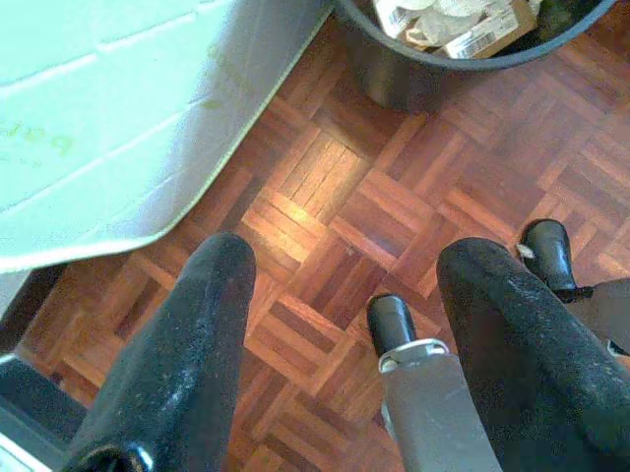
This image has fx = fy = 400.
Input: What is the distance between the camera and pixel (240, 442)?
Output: 66.4 centimetres
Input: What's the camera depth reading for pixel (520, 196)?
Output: 62.4 centimetres
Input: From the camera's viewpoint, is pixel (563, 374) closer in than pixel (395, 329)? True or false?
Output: true
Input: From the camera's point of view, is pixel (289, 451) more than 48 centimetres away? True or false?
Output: true
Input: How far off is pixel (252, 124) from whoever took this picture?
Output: 59.0 centimetres
